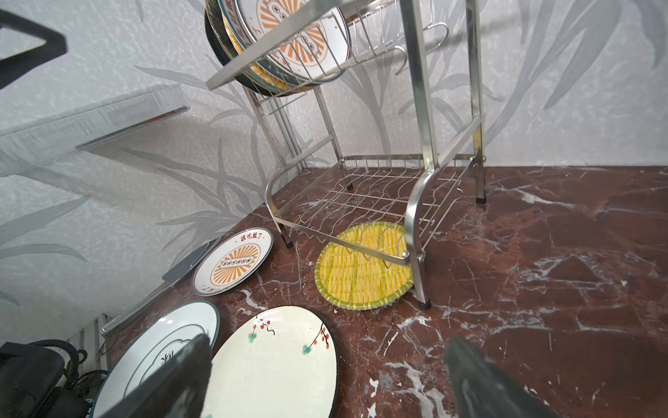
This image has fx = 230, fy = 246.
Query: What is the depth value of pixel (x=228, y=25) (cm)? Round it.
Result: 30 centimetres
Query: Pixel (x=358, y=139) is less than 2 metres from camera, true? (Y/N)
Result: Y
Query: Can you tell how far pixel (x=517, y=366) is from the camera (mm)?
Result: 232 millimetres
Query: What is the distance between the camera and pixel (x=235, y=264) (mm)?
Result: 546 millimetres
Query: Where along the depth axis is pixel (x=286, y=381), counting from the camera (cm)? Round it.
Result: 30 centimetres
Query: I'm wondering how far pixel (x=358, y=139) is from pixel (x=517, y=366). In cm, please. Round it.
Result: 62 centimetres
